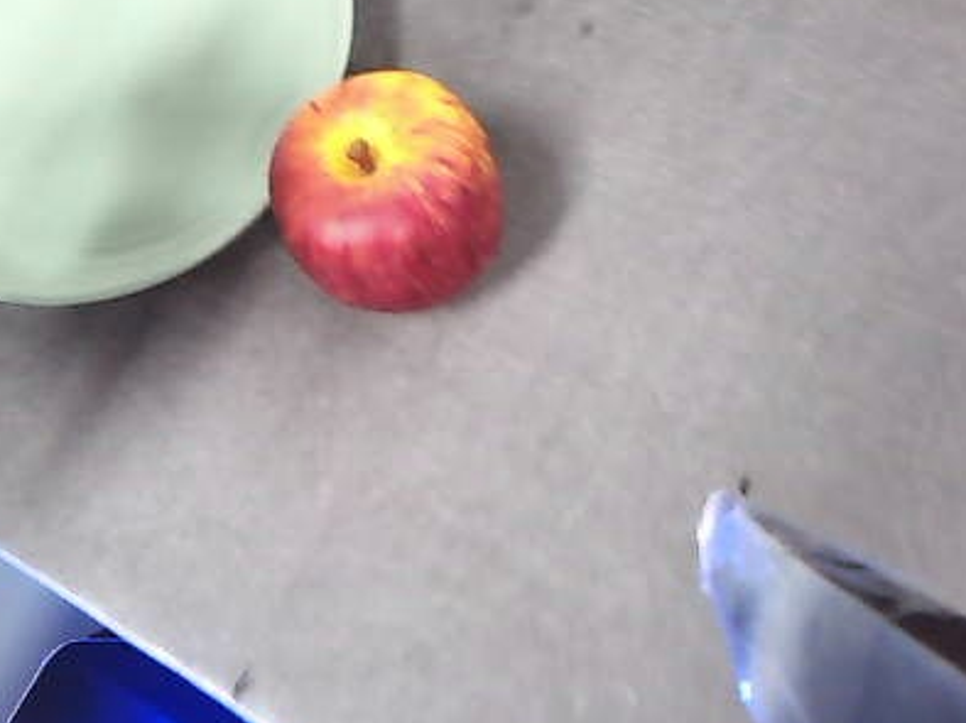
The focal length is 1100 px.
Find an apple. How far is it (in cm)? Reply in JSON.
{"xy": [386, 189], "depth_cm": 31.6}
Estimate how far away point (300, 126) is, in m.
0.336
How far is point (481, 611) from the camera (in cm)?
33.2
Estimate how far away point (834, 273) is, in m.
0.339
